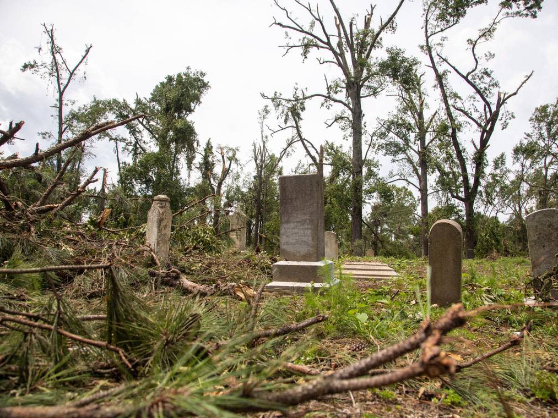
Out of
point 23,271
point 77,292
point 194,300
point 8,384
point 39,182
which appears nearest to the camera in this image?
point 8,384

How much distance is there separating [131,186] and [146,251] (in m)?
20.4

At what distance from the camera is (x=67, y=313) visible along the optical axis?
1.56 m

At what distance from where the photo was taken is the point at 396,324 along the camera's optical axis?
10.5 feet

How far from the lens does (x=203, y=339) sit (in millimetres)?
1901

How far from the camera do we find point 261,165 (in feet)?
90.1

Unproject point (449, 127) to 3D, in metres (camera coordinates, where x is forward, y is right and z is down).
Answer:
(17.65, 9.46, -4.50)

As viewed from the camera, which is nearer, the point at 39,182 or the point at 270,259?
the point at 39,182

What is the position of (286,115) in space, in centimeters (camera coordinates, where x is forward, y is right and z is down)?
(2249, 56, -648)

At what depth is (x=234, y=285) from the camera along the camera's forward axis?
362 cm

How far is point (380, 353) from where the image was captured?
805 millimetres

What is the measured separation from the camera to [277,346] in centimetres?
233

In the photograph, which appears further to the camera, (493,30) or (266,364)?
(493,30)

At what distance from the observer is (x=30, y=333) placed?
1.43 meters

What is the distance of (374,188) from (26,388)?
19.0 m

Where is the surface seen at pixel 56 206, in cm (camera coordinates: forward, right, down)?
(480, -322, -4)

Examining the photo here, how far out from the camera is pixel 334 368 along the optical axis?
2.21 m

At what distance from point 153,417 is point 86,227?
233 inches

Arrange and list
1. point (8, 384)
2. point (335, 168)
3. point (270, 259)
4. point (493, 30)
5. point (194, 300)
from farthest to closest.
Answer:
1. point (335, 168)
2. point (493, 30)
3. point (270, 259)
4. point (194, 300)
5. point (8, 384)

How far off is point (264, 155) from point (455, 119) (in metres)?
15.4

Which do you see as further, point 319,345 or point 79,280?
point 79,280

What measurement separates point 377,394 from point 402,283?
16.0ft

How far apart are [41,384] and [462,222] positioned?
62.8 feet
